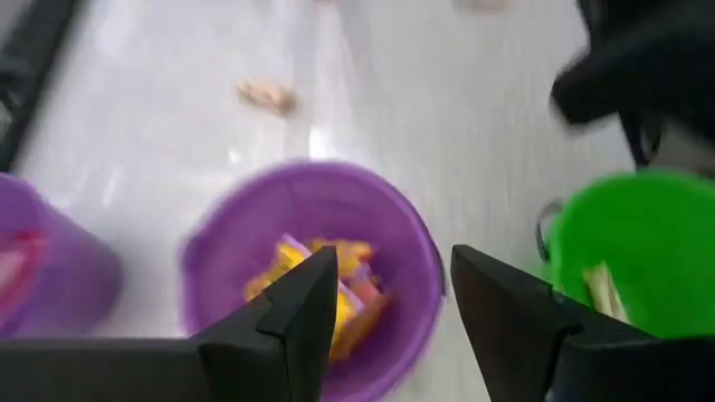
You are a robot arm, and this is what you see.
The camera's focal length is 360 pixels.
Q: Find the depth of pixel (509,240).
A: 14.7 inches
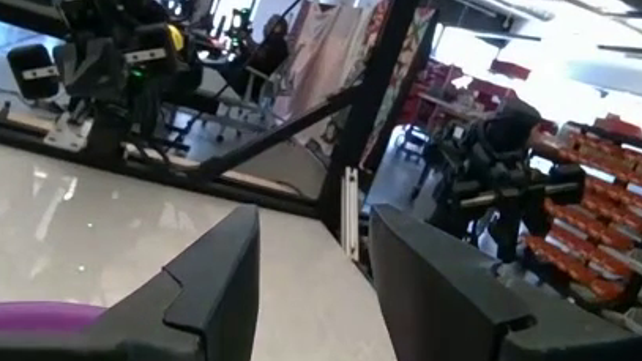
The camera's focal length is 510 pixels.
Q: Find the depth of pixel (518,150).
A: 29.0 inches
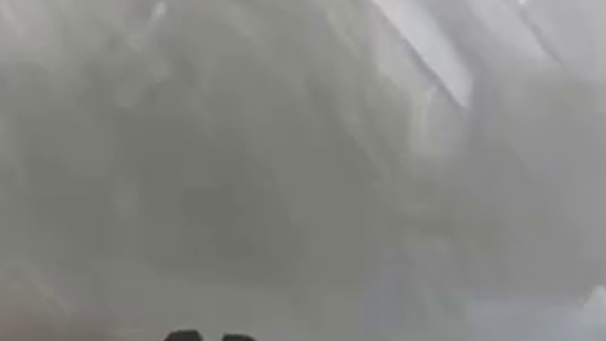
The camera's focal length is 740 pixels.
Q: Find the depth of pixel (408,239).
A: 5.1 inches
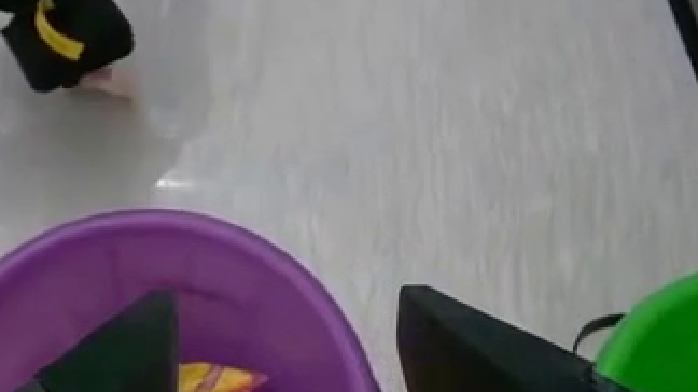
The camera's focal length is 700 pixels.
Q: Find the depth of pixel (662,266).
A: 17.7 inches
